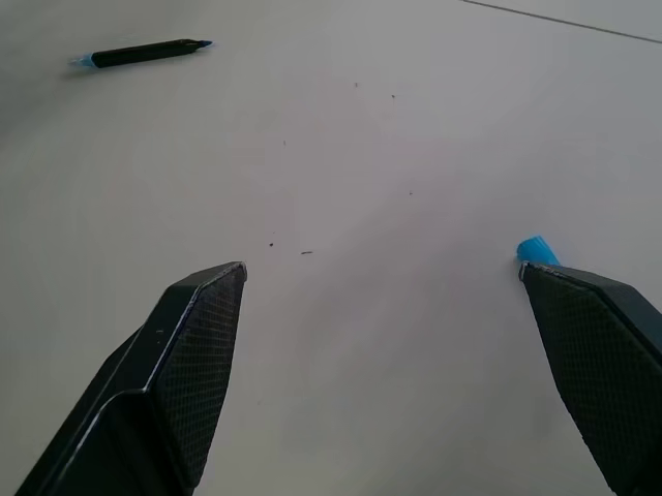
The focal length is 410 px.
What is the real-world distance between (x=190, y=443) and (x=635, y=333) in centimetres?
7.4

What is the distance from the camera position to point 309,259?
18.9cm

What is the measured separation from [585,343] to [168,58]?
0.359 metres

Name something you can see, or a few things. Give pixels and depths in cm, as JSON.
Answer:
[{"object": "cap", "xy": [537, 249], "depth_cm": 16.6}, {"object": "marker", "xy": [146, 53], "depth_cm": 33.3}]

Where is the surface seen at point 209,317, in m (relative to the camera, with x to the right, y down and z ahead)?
(-0.022, 0.013, 0.078)

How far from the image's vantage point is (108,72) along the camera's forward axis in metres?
0.341

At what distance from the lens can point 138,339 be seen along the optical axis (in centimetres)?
6.5

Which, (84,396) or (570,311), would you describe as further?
(570,311)

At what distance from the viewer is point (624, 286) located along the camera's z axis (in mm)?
74

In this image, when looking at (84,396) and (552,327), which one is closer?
(84,396)

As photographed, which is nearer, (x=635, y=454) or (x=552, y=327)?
(x=635, y=454)

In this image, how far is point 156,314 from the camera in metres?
0.069

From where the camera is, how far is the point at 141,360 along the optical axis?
0.061 m

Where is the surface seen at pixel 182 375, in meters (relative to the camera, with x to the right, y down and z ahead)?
(-0.023, 0.021, 0.066)

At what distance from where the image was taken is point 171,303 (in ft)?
0.236

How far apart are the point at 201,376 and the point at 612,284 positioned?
0.252 feet

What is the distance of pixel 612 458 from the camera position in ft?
0.223

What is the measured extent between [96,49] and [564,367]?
43.3cm
